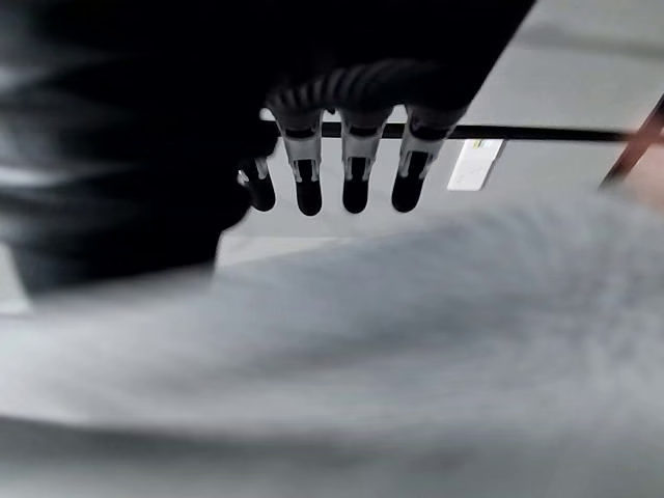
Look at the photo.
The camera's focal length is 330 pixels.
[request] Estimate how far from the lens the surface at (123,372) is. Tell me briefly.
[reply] Around 112 millimeters.
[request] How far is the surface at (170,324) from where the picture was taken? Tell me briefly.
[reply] That's 124 millimeters.
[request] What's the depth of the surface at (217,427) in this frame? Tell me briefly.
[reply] Depth: 111 millimeters.
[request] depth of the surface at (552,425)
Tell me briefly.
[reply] About 136 millimeters.
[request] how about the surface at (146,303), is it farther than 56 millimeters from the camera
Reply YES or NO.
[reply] YES
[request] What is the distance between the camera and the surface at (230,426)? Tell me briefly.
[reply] Depth: 112 millimeters.
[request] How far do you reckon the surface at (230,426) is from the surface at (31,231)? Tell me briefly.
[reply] Straight line: 82 millimeters.
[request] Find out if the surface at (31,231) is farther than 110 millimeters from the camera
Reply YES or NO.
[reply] NO
